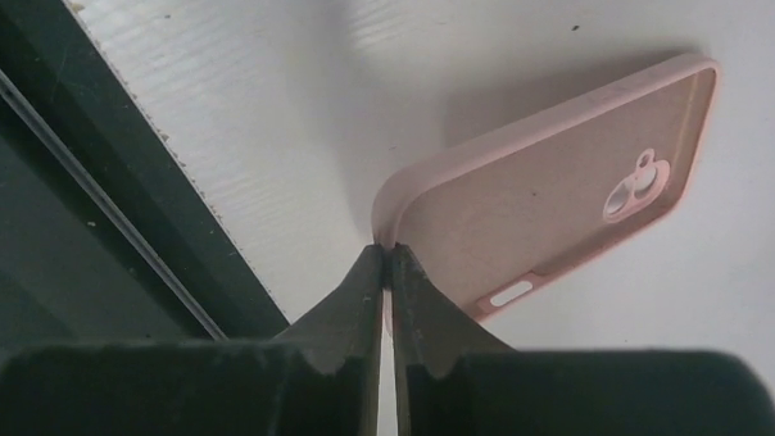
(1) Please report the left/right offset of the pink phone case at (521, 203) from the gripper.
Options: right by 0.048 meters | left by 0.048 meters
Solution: right by 0.048 meters
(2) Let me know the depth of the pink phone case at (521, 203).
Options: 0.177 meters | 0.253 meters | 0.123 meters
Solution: 0.177 meters
